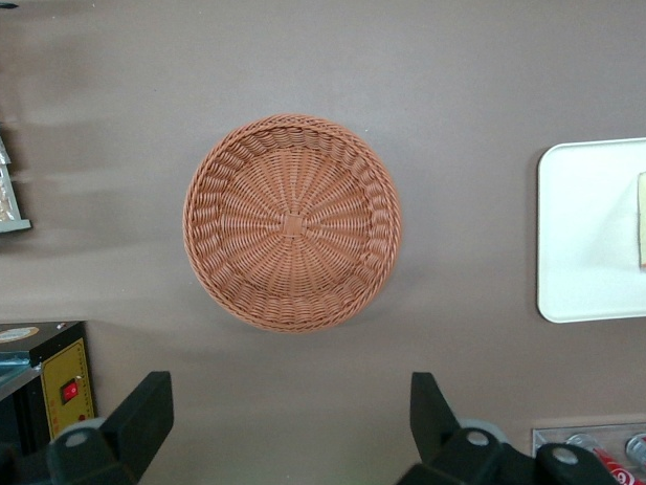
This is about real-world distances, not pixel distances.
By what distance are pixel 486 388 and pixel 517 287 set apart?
0.17 meters

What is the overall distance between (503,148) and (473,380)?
35.7 centimetres

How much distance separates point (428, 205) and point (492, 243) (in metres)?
0.11

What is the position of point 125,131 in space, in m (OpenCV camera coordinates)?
(-0.283, -0.159, 0.582)

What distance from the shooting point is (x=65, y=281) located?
0.61m

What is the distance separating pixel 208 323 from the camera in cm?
62.2

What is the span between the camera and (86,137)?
0.58 m

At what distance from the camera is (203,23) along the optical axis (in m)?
0.56

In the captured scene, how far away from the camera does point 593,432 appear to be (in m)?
0.64

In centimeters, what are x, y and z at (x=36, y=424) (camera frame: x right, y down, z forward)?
(-36.1, 22.9, 50.7)

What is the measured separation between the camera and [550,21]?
55.8 centimetres

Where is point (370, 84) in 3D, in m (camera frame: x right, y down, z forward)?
(0.066, -0.221, 0.571)

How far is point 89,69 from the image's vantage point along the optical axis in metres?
0.57

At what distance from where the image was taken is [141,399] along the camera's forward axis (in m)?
0.12

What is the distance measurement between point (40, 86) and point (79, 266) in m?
0.26

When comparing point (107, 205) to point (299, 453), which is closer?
point (107, 205)

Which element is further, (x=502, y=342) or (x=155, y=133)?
(x=502, y=342)

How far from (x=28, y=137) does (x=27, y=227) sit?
0.13m

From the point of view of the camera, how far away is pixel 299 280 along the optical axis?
1.955 feet

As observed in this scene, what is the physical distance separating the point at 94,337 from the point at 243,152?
1.222 feet

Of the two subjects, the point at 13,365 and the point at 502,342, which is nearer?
the point at 13,365
